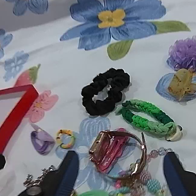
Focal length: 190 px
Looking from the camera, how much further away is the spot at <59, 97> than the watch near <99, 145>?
4.6in

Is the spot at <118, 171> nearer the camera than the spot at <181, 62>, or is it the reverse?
The spot at <118, 171>

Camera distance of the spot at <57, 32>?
20.1in

